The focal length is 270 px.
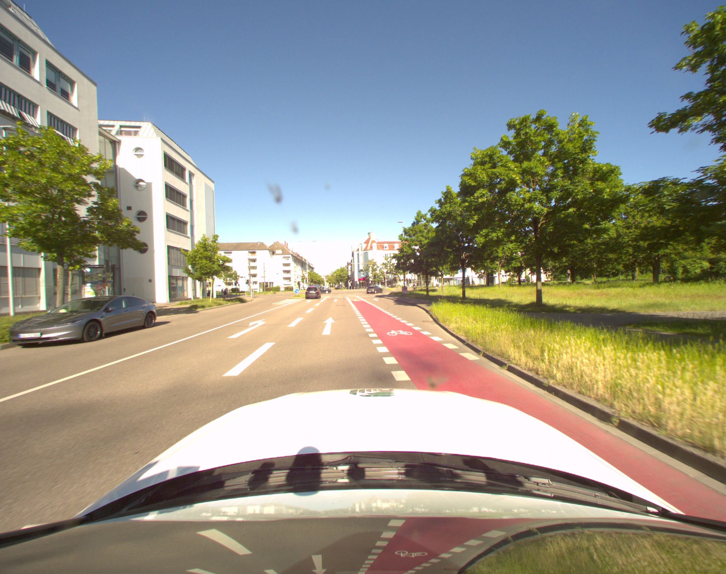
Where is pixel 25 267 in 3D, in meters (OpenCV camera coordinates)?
(-21.67, -1.12, 17.19)

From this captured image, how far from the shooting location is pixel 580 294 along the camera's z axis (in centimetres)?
1890

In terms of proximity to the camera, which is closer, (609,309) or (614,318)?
(614,318)

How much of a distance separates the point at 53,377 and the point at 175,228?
3491cm

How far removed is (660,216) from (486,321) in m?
4.44

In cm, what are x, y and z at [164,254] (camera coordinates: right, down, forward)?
(-2309, -345, 3079)

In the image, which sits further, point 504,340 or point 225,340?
point 225,340

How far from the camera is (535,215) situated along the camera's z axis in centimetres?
1226

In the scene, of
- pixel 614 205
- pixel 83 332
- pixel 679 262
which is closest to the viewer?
pixel 83 332

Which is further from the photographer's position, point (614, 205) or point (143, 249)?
point (143, 249)

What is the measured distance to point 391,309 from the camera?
18.7 meters

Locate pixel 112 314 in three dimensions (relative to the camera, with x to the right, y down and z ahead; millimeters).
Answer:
(-9076, 1011, 9657)

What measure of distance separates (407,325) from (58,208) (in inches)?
549

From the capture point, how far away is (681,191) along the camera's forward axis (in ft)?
21.9

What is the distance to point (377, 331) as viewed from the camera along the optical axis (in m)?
9.32

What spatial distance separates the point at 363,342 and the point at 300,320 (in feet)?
20.5

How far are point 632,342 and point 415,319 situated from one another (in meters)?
8.29

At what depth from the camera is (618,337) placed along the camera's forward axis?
4.84 meters

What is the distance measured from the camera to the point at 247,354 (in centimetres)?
641

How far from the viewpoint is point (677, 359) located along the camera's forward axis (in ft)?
12.3

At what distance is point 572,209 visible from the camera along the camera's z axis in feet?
37.6

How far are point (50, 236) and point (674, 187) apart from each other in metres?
19.5

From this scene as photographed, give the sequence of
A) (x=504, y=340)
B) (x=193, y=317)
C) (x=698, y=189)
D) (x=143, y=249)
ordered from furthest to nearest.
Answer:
1. (x=193, y=317)
2. (x=143, y=249)
3. (x=698, y=189)
4. (x=504, y=340)
